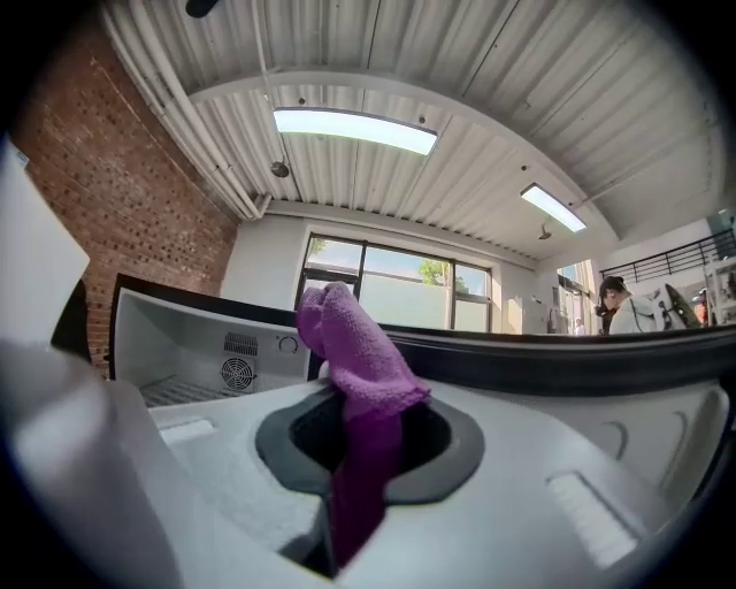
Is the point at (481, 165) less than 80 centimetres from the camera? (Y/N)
N.
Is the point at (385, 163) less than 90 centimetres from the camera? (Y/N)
N.
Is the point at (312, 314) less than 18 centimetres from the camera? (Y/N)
Y.
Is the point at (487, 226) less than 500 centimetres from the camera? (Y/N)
Y.
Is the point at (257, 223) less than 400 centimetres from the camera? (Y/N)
Y.
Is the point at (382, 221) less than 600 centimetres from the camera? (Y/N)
Y.
